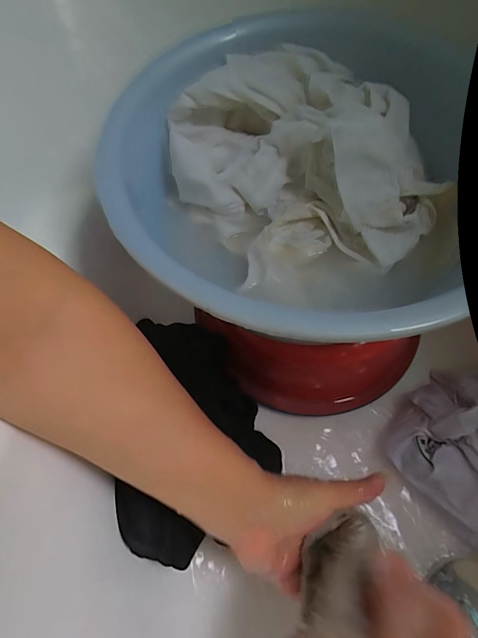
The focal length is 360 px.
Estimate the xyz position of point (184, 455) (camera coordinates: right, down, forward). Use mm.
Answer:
(-36, 89, 236)

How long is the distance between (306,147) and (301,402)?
26.2 centimetres

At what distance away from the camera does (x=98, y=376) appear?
209 mm

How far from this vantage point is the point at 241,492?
25.8 cm

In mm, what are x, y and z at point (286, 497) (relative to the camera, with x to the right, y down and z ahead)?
(36, 137, 277)

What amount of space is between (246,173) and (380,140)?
0.117 metres

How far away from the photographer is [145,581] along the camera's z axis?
0.313m

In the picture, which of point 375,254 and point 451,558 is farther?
point 451,558

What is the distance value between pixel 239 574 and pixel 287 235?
33.3 cm

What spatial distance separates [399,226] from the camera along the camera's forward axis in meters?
0.306

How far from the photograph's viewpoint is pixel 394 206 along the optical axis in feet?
1.012

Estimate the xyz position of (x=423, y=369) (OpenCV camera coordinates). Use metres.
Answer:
(0.230, 0.064, 0.450)

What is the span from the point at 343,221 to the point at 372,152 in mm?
58

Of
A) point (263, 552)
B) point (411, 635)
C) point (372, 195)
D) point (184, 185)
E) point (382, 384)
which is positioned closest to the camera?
point (411, 635)

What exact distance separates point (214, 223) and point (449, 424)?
1.001 ft

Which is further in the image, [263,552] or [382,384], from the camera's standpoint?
[382,384]

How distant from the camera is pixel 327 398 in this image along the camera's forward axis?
1.314 feet

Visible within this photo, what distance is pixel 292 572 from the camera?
300mm

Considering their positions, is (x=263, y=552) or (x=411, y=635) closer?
(x=411, y=635)

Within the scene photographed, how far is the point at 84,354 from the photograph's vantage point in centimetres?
20.5

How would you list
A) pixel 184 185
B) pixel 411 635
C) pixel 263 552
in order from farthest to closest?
pixel 184 185 → pixel 263 552 → pixel 411 635

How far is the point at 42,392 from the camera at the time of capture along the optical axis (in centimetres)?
20.0

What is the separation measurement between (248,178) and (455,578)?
1.410 feet
